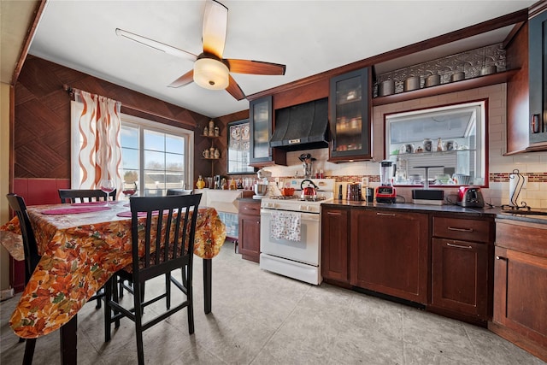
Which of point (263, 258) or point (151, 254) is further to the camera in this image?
point (263, 258)

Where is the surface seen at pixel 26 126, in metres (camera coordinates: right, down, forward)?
(-2.65, -0.59, 2.20)

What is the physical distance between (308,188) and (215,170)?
2.53 m

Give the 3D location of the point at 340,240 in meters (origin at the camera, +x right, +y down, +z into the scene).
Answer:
(0.72, 0.63, 2.21)

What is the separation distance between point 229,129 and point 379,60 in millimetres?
2849

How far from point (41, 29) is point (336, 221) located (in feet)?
11.2

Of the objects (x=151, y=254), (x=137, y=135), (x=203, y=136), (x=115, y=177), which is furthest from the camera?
(x=203, y=136)

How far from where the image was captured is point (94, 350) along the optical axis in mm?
1373

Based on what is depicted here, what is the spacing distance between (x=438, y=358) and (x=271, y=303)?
125 centimetres

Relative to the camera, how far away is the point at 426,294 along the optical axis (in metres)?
1.79

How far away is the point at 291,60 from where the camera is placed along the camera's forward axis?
2.39m

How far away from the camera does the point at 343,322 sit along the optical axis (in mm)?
1684

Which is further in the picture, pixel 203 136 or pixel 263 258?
pixel 203 136

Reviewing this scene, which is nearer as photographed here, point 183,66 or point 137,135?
point 183,66

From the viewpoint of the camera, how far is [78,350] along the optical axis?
4.53 feet

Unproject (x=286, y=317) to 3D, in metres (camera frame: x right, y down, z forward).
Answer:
(0.11, 1.15, 1.75)

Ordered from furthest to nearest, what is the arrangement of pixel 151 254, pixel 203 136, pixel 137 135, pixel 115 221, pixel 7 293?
pixel 203 136
pixel 137 135
pixel 7 293
pixel 151 254
pixel 115 221

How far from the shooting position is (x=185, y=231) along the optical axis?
1.44 meters

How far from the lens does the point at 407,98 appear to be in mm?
2369

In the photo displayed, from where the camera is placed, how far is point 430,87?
213 cm

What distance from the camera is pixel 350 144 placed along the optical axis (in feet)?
8.30

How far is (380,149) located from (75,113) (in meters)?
3.81

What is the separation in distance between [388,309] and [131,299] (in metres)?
2.41
